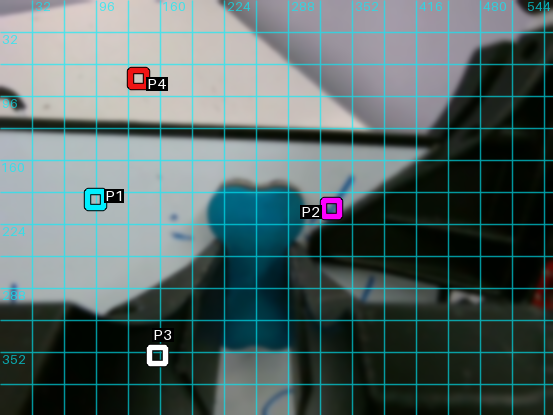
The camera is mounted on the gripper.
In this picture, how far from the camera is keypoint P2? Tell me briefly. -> 150 millimetres.
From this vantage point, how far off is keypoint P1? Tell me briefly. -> It's roughly 148 millimetres from the lens.
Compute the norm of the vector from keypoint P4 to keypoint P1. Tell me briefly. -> Around 439 millimetres, point to point.
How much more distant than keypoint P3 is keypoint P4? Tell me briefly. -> It's 457 millimetres deeper.
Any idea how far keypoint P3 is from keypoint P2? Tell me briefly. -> About 104 millimetres apart.
